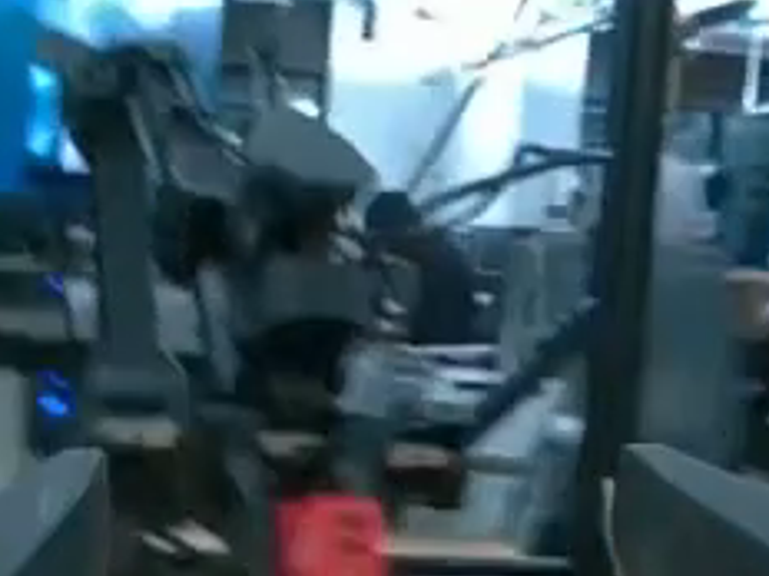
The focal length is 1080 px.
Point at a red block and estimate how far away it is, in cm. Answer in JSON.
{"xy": [333, 537], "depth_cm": 40.9}
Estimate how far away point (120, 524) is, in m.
0.771
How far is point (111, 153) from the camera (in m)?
0.799
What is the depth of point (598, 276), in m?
0.780
